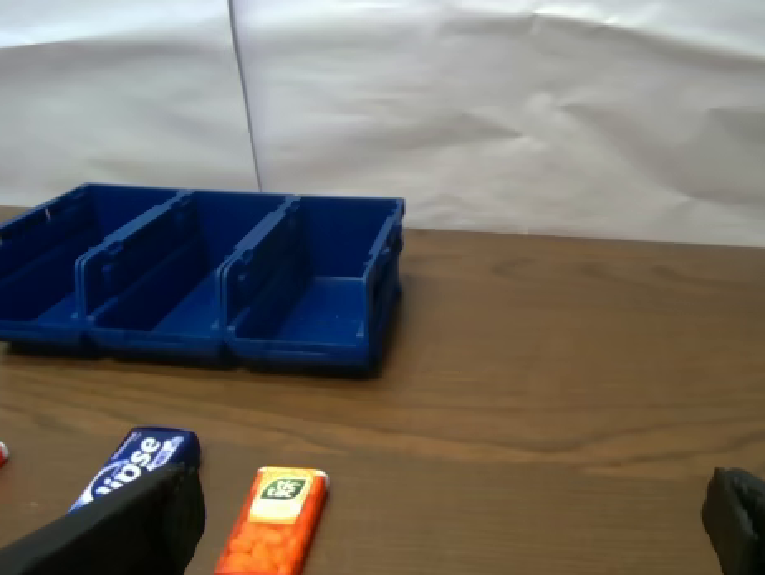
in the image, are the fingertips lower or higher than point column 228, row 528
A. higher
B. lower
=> A
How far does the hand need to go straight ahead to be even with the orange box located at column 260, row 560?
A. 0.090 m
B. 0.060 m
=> A
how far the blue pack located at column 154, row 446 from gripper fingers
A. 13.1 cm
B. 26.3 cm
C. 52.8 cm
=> B
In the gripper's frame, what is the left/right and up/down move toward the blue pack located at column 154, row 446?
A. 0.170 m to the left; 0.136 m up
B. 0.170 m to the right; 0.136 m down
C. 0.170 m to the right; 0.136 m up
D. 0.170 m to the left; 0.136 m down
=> D
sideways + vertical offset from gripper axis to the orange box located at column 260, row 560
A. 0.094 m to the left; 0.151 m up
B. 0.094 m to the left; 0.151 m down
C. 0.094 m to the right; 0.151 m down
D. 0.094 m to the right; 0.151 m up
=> B
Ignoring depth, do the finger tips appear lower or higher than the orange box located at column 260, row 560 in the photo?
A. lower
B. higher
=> B
